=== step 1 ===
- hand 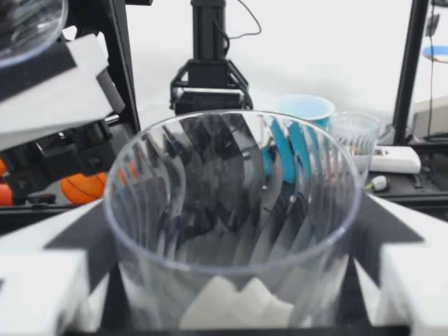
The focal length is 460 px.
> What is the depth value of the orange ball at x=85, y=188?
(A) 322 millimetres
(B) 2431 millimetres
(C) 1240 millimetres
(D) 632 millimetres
(D)
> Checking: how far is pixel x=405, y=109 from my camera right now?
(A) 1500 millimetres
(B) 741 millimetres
(B)
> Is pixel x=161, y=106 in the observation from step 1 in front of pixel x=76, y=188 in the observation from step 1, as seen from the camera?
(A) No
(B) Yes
(A)
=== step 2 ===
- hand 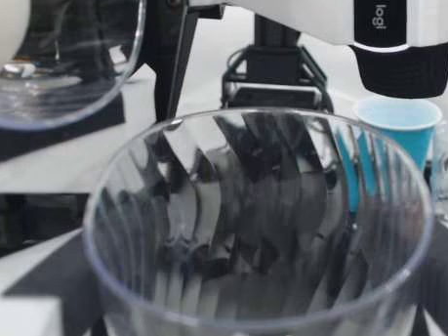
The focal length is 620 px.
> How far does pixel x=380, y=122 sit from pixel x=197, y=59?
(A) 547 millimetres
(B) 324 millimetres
(B)
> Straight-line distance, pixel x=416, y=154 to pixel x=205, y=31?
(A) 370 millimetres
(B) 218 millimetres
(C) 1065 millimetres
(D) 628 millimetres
(A)
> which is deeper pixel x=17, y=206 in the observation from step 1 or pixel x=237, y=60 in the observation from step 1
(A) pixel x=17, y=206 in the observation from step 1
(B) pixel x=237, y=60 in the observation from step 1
(B)
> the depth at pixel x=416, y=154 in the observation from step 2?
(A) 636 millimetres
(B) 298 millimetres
(A)
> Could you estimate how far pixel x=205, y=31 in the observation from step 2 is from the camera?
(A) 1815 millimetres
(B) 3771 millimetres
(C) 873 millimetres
(C)
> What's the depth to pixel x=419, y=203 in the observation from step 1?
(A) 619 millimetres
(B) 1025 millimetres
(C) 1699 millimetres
(A)
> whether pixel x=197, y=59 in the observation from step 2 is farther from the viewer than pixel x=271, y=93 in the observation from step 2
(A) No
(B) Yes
(B)
